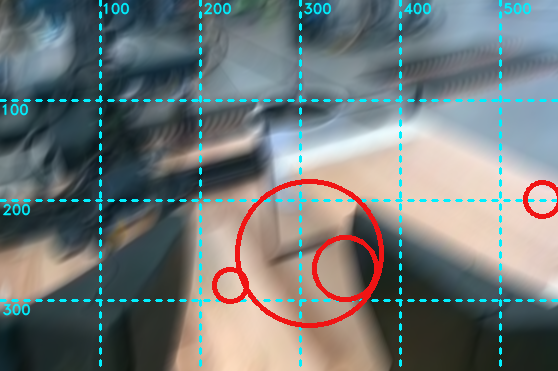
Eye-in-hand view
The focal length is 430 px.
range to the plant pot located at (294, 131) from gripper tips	17.7 inches
